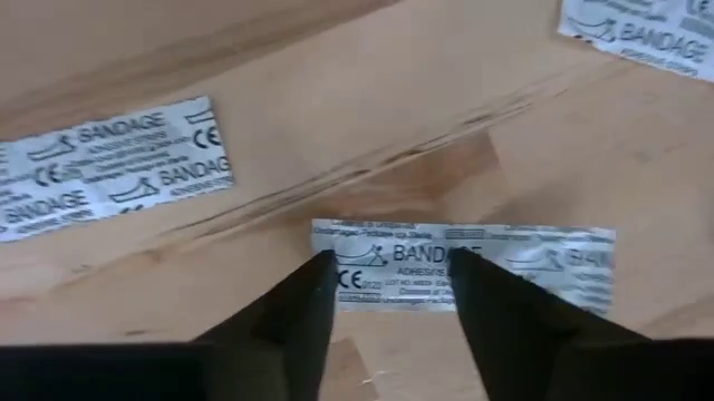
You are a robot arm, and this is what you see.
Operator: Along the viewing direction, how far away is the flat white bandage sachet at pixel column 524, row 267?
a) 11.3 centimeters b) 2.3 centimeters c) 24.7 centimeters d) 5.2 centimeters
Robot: a
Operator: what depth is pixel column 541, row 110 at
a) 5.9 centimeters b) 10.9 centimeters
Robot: b
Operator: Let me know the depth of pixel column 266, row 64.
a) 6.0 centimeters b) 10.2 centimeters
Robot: b
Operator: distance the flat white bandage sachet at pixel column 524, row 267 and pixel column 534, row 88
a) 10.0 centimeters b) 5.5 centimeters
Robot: b
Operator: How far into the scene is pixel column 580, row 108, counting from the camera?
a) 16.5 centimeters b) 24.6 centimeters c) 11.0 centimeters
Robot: c
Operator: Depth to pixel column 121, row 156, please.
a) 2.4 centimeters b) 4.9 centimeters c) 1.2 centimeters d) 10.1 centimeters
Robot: d
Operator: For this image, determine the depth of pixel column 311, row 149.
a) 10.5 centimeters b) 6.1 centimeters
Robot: a
